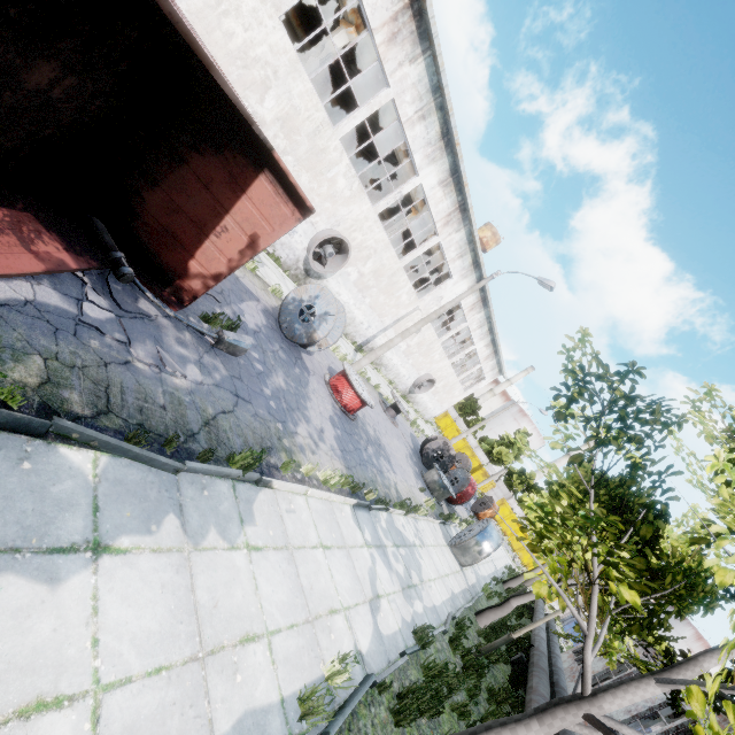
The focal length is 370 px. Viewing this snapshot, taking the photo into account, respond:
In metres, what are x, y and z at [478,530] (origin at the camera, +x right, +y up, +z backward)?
(4.50, -6.59, -14.91)

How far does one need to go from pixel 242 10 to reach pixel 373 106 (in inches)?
207

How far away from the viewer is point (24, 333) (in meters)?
3.79

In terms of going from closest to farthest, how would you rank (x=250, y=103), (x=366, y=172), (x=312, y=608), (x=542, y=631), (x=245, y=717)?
(x=245, y=717) → (x=312, y=608) → (x=250, y=103) → (x=542, y=631) → (x=366, y=172)

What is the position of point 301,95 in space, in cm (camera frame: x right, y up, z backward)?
(-236, 969, -1312)

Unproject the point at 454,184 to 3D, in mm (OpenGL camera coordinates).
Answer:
(4402, 9299, -18656)

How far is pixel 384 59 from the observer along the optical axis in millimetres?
13312

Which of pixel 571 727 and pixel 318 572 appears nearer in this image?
pixel 571 727

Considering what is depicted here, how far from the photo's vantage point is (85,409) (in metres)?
3.91

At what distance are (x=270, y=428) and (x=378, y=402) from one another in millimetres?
13794

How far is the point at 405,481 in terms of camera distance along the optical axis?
1538cm

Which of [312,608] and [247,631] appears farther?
[312,608]

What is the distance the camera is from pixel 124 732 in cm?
265

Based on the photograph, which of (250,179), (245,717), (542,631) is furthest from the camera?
(542,631)

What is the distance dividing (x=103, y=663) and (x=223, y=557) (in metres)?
1.63

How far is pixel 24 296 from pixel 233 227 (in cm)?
316

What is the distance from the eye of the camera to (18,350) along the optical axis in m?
3.63

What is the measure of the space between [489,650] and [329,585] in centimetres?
662

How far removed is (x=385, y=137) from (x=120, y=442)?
29286 mm

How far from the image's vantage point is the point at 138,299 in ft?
19.2

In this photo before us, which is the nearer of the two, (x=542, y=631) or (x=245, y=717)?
(x=245, y=717)

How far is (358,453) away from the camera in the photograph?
11797 mm

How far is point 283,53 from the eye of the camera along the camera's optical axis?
12.0 m
